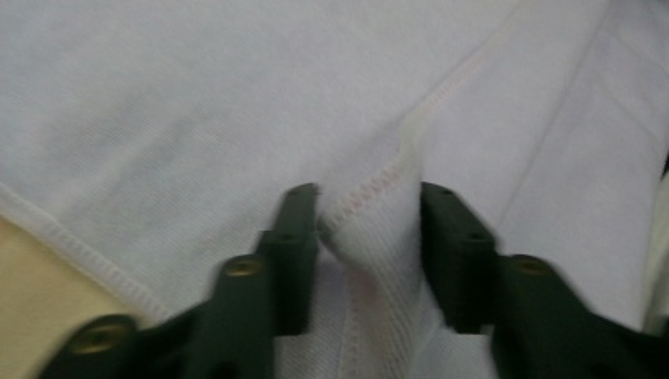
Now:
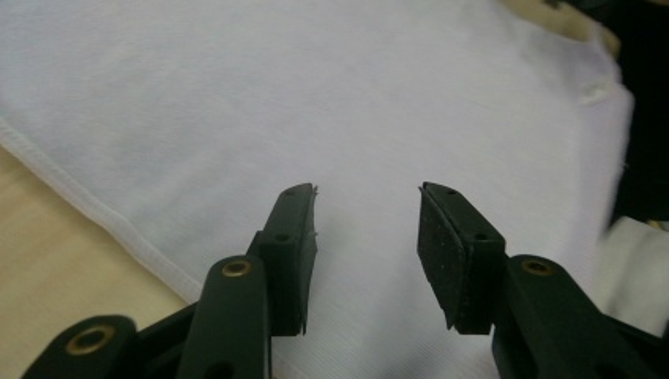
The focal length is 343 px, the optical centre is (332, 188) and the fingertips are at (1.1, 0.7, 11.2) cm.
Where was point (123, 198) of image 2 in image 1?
[54, 192]
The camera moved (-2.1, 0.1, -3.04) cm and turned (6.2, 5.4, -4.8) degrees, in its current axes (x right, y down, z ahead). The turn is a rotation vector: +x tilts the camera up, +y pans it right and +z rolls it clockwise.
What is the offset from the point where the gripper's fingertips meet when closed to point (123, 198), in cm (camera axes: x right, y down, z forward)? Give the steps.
Same point in image 1: (54, 192)
Lens distortion: small
Without the rotation = (54, 192) rotated by (-6.2, -5.4, 4.8) degrees = (-6, 204)
Disparity in x = -6 - 123 = -129 px
Pixels from centre = -6 - 332 = -338 px
Depth = (focal length * move right - pixels from centre * move ahead) / disparity = (343 * (-2.1) - (-338) * (-3.04)) / (-129) = (-720.3 - 1027.52) / (-129) = -1747.82 / (-129) = 13.5 cm
Right of the camera = (x - centre x) * depth / focal length = (123 - 332) * 13.5 / 343 = -8.2 cm
Down from the camera = (y - centre y) * depth / focal length = (198 - 188) * 13.5 / 343 = 0.4 cm
Offset = (right, down, depth) - fingertips = (-8.2, 0.4, 13.5) - (1.1, 0.7, 11.2) = (-9.3, -0.3, 2.3) cm
Between the fingers? no
